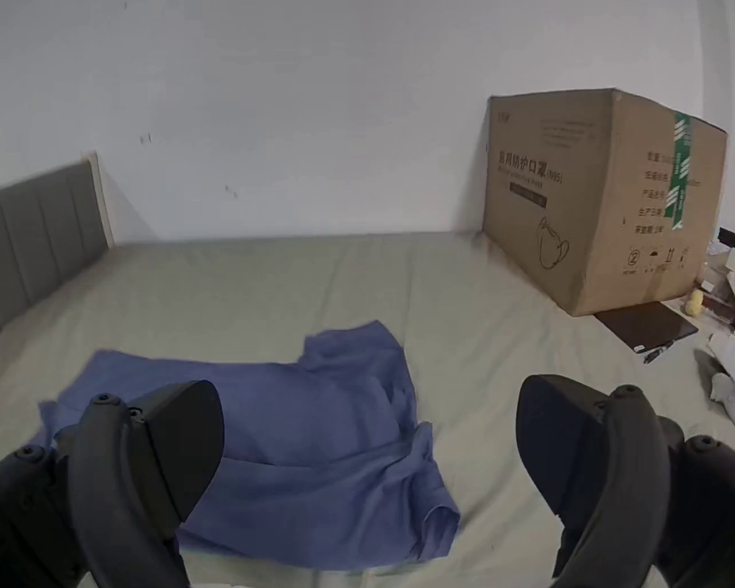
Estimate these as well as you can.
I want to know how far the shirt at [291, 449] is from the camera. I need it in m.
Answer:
0.396
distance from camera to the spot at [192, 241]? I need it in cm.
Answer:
108.1
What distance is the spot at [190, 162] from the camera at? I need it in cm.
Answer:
97.0
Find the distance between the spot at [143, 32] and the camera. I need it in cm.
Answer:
69.7
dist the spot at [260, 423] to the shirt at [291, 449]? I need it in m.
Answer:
0.065
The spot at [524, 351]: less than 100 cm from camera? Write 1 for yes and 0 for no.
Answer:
1
